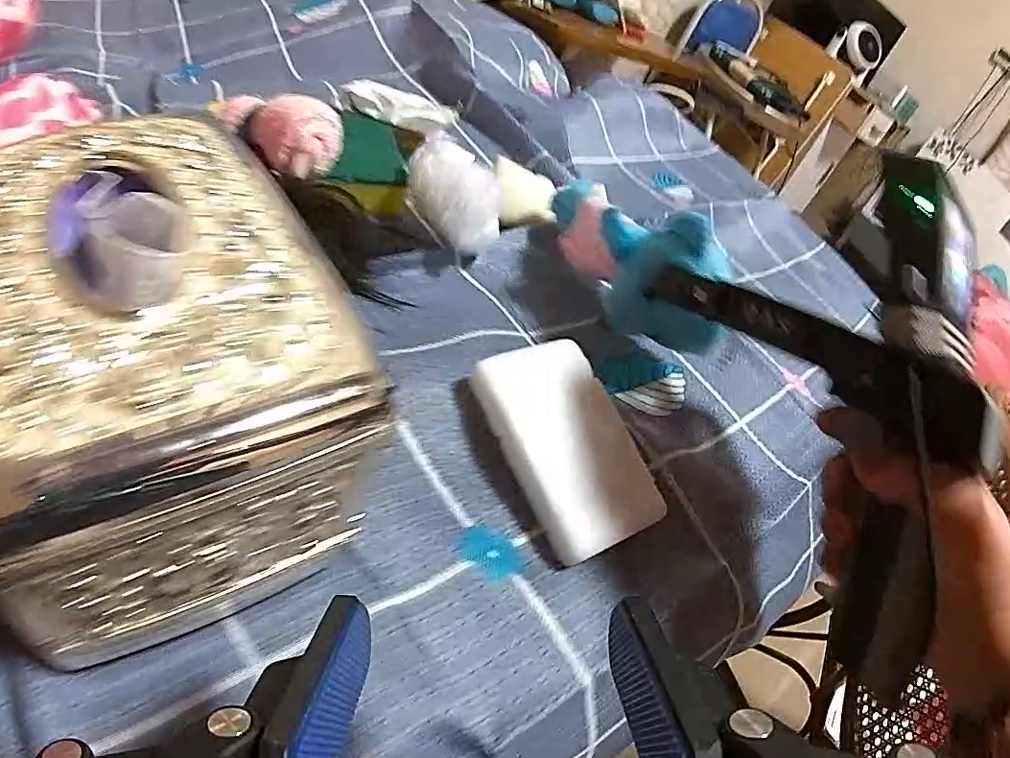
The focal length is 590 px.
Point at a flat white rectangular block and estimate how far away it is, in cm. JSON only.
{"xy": [565, 443], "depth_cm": 25.4}
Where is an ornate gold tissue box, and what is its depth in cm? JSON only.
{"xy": [148, 376], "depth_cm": 11.1}
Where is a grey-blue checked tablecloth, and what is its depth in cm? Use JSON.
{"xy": [503, 645], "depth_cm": 21.2}
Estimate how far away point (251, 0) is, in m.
0.521
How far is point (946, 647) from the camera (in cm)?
17.5
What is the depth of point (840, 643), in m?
0.204
